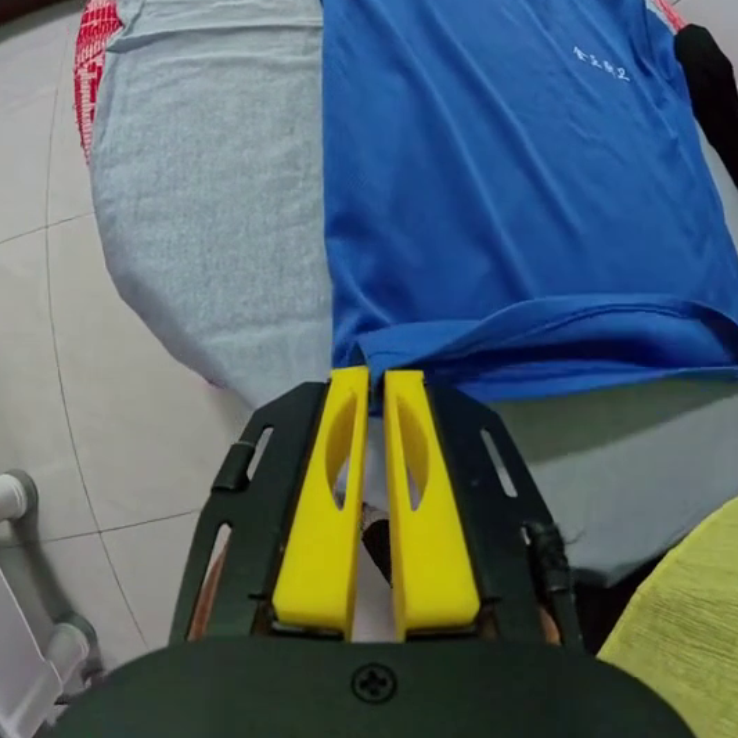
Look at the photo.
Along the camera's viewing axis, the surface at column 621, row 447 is 31.2 cm out.
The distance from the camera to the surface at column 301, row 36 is 25.9 cm.
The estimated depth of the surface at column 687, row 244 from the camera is 36.6 cm.
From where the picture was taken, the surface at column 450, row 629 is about 5.9 cm away.
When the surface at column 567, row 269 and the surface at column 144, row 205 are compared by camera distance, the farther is the surface at column 567, row 269.
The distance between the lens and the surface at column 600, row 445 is 30.5 cm.
